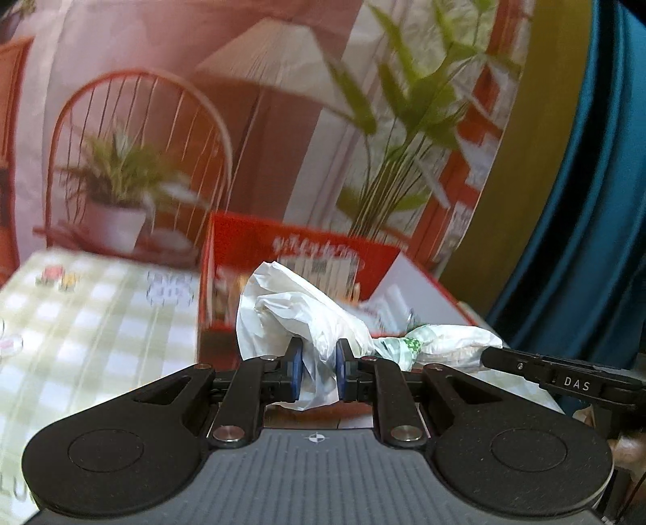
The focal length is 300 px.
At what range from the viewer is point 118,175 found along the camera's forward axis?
42.1 centimetres

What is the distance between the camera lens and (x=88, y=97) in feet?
1.127

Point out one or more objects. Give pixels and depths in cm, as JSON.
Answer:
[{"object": "white plastic bag", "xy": [307, 319], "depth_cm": 13.3}]

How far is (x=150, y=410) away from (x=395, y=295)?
0.416 meters

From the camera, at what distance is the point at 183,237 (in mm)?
511

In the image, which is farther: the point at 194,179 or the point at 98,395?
the point at 194,179

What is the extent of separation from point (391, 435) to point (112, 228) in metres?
0.572

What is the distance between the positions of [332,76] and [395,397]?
0.488 metres

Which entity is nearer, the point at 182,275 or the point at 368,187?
the point at 182,275

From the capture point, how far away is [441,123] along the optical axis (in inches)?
19.16

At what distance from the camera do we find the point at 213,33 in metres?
0.341

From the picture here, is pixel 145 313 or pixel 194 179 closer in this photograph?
pixel 145 313

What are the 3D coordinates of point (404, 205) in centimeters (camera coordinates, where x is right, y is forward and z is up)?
(17.8, 58.0, 13.5)

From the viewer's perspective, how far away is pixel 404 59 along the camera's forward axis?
41.3 centimetres

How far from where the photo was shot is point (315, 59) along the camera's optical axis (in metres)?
0.392

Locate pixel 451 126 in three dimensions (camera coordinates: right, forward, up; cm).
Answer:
(25.9, 49.0, 28.2)

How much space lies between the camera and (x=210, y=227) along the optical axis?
0.332 m

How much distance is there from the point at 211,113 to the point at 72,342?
1.256 feet
